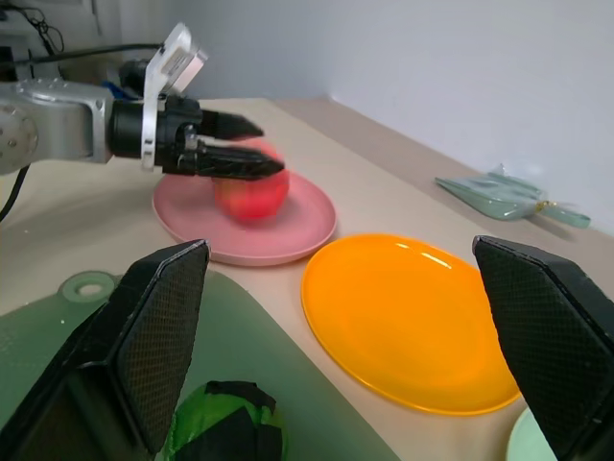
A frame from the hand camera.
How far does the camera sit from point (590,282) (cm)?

about 7 centimetres

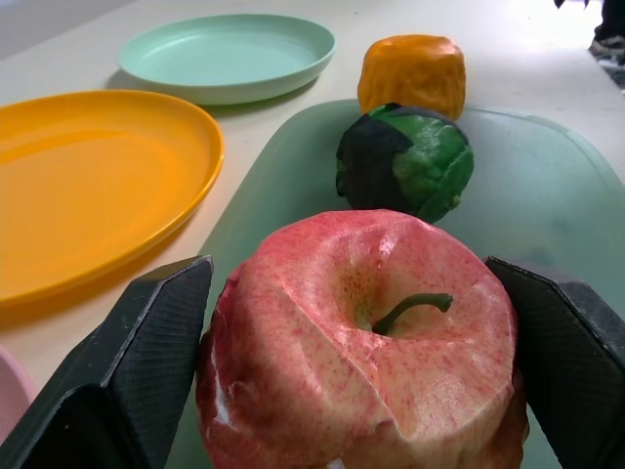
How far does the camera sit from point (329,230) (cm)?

about 9 centimetres

